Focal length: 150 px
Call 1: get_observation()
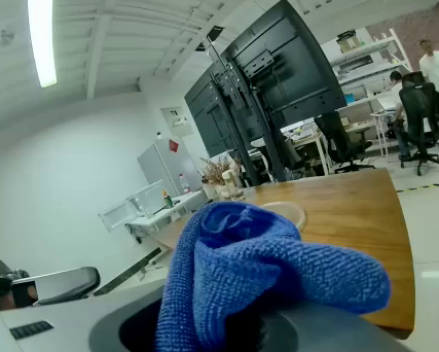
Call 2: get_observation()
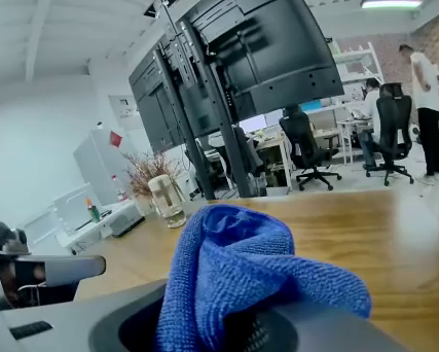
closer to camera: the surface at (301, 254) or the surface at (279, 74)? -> The nearer one is the surface at (301, 254).
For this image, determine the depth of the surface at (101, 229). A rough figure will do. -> The camera is 31 in from the surface at (101, 229).
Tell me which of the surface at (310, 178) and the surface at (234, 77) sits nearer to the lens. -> The surface at (234, 77) is nearer.
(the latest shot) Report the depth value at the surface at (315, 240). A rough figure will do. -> Looks like 9 in.
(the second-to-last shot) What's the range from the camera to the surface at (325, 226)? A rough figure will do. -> About 13 in.
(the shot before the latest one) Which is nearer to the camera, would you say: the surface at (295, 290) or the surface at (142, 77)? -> Should be the surface at (295, 290).
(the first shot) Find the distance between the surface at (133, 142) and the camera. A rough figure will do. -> Maybe 86 in.
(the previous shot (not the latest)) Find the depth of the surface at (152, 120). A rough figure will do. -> Depth: 96 in.
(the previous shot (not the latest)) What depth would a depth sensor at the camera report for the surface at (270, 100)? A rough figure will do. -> The camera is 36 in from the surface at (270, 100).
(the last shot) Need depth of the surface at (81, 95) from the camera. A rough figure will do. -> Looks like 62 in.
